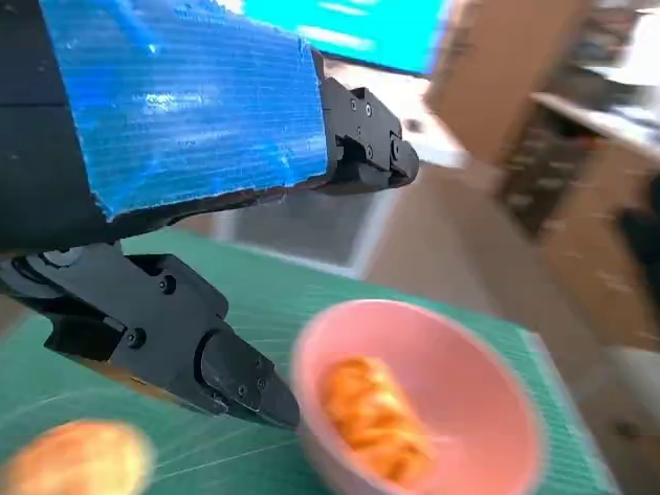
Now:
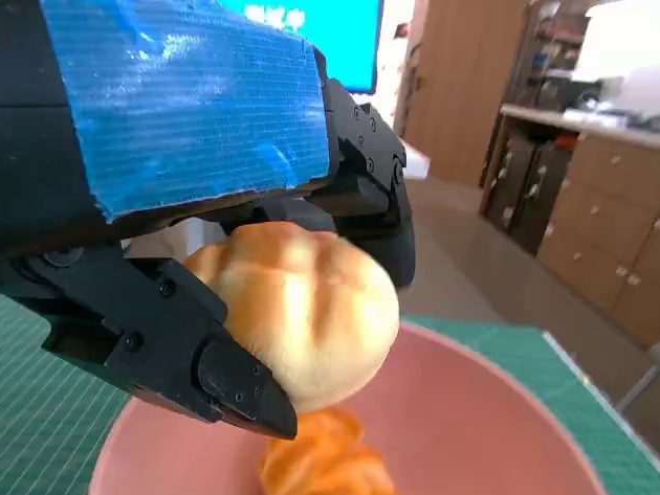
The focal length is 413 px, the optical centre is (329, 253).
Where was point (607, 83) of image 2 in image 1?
[640, 89]
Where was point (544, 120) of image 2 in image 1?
[574, 117]
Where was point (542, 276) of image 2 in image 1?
[537, 267]
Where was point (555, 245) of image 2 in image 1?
[556, 240]
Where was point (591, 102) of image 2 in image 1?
[621, 106]
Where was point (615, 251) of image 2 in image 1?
[609, 257]
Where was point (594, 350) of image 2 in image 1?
[568, 341]
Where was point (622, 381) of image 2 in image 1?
[586, 372]
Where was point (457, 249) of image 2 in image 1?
[464, 227]
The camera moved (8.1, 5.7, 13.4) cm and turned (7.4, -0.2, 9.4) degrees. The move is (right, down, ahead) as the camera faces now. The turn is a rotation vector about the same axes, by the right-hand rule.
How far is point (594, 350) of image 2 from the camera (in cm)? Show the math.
Match in image 1: (568, 341)
Lens distortion: small
Without the rotation = (568, 341) rotated by (-7.4, 0.2, -9.4) degrees = (593, 356)
Disparity in y = 356 - 350 = 6 px, too small to triangulate
Estimated depth ≈ 163.2 cm
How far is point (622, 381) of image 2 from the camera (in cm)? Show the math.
Match in image 1: (586, 372)
Lens distortion: small
Without the rotation = (586, 372) rotated by (-7.4, 0.2, -9.4) degrees = (620, 386)
Disparity in y = 386 - 381 = 5 px, too small to triangulate
Estimated depth ≈ 146.5 cm
